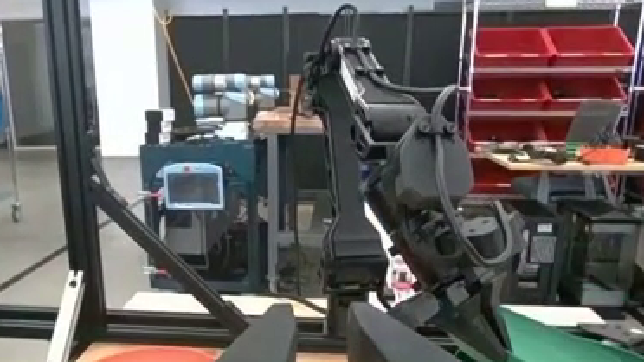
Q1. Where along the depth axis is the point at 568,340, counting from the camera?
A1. The distance from the camera to the point at 568,340 is 0.71 m.

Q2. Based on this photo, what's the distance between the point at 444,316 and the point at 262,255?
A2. The vector from the point at 444,316 to the point at 262,255 has a length of 2.64 m.

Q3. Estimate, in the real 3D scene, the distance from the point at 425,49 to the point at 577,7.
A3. A string stretched from the point at 425,49 to the point at 577,7 would measure 1.10 m.

